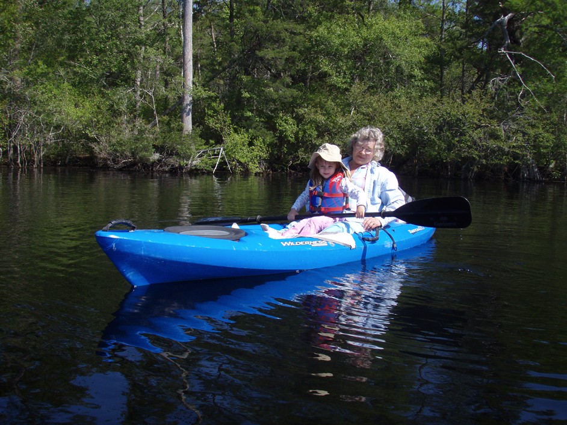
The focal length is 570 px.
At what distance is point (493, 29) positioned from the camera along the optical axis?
20.1 metres

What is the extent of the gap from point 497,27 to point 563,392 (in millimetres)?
20161

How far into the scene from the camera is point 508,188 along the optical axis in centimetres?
1612

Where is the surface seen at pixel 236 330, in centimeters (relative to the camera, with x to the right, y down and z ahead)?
(-30, 76, 365)

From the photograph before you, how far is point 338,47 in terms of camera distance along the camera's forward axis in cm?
2109

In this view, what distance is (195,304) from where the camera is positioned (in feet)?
14.1

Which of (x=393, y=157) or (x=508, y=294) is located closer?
(x=508, y=294)

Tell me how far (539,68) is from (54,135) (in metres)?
16.1

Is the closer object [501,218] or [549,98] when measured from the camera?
[501,218]

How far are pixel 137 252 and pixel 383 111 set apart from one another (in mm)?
16116

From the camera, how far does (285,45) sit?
21.1 metres

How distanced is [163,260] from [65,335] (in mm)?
1258

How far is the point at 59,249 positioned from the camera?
19.3 ft

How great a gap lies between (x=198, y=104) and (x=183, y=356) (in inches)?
772

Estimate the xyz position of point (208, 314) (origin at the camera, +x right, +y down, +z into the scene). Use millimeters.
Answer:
(-530, 722, 4027)

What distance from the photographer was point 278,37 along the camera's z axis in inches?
824

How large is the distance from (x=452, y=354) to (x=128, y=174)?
15.5 metres

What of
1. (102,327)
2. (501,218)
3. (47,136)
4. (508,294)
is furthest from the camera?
(47,136)

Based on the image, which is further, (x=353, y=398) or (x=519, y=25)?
(x=519, y=25)

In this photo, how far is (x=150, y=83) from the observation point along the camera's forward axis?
19.8 meters

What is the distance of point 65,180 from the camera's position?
46.0 ft

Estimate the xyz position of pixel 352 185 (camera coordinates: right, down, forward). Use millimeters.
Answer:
(691, -269, 5707)

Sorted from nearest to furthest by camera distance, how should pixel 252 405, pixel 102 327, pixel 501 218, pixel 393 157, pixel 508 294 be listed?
pixel 252 405, pixel 102 327, pixel 508 294, pixel 501 218, pixel 393 157
